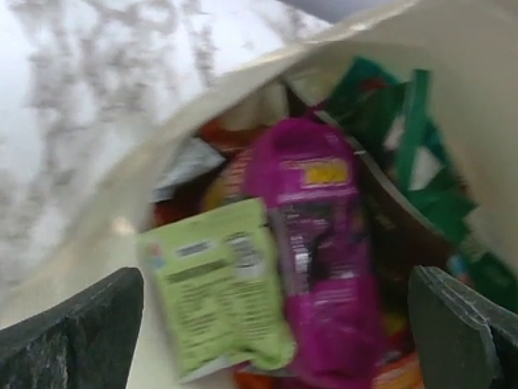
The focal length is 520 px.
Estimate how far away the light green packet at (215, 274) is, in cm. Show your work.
Physical size: about 8.9 cm
Opposite edges: (199, 215), (239, 363)
Size in the image = sqrt((239 - 199)^2 + (363 - 215)^2) = 153 px
Depth = focal length * physical size / size in the image = 520 * 8.9 / 153 = 30.2 cm
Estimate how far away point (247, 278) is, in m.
0.292
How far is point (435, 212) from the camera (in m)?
0.312
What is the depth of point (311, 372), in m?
0.294
